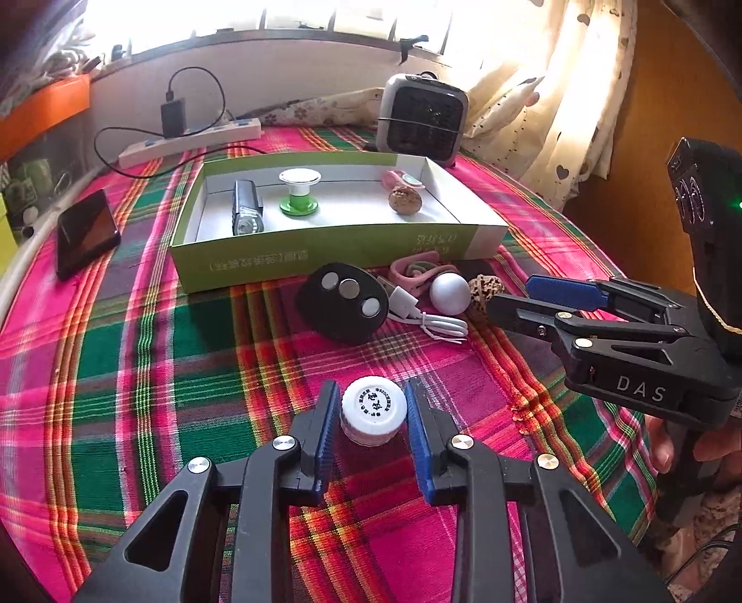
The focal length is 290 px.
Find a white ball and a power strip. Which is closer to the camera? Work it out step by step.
White ball: pixel (449, 290), depth: about 16.6 cm
Power strip: pixel (238, 131), depth: about 35.3 cm
Compare the depths: 16.6 < 35.3
Closer: white ball
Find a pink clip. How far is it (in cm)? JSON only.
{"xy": [418, 283], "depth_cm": 17.1}
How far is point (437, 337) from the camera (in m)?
0.161
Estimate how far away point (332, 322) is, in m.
0.144
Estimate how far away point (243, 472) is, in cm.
6.5
